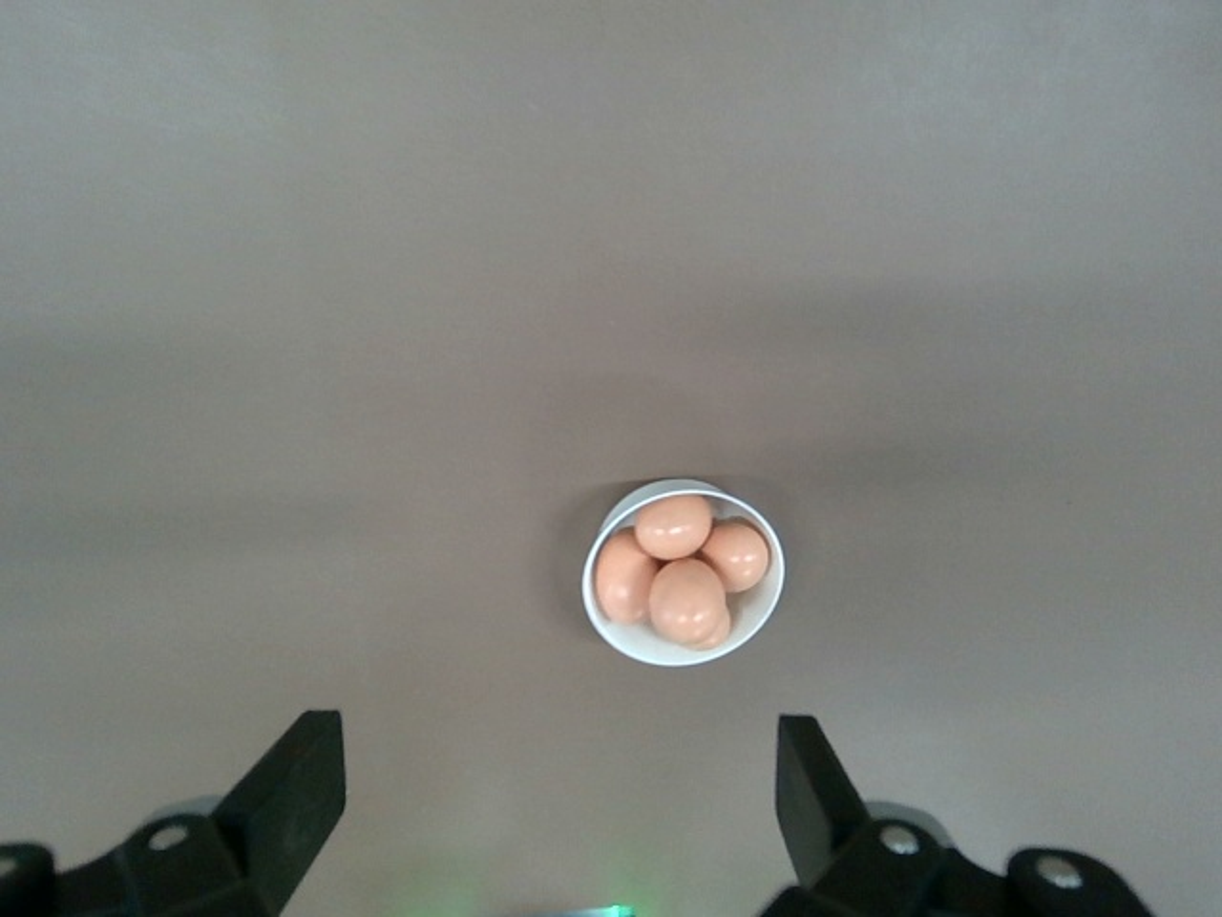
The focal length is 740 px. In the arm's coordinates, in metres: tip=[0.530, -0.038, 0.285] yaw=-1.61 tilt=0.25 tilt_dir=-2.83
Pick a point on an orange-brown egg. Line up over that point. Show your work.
Orange-brown egg: pixel (684, 593)
Where the gripper would land: (548, 396)
Offset right in the picture ≈ 0.069 m
Offset up in the picture ≈ -0.094 m
Picture right, in the arm's axes = (cos(yaw), sin(yaw)) = (cos(-1.61), sin(-1.61)) = (-0.039, -0.999)
Picture up, in the arm's axes = (-sin(yaw), cos(yaw)) = (0.999, -0.039)
Move = offset right * picture right + offset up * picture up = 0.069 * (-0.039, -0.999) + (-0.094) * (0.999, -0.039) = (-0.097, -0.065) m
Target = tip + move = (0.530, -0.038) + (-0.097, -0.065) = (0.433, -0.103) m
Distance to move = sqrt((-0.097)^2 + (-0.065)^2) = 0.117 m
Lined up before the move (within 0.02 m)? 0.117 >= 0.02, so no
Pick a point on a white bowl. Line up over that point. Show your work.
White bowl: pixel (638, 640)
Where the gripper would land: (548, 396)
Offset right in the picture ≈ 0.049 m
Offset up in the picture ≈ -0.145 m
Picture right, in the arm's axes = (cos(yaw), sin(yaw)) = (cos(-1.61), sin(-1.61)) = (-0.039, -0.999)
Picture up, in the arm's axes = (-sin(yaw), cos(yaw)) = (0.999, -0.039)
Move = offset right * picture right + offset up * picture up = 0.049 * (-0.039, -0.999) + (-0.145) * (0.999, -0.039) = (-0.147, -0.043) m
Target = tip + move = (0.530, -0.038) + (-0.147, -0.043) = (0.383, -0.081) m
Distance to move = sqrt((-0.147)^2 + (-0.043)^2) = 0.153 m
Lined up before the move (within 0.02 m)? 0.153 >= 0.02, so no
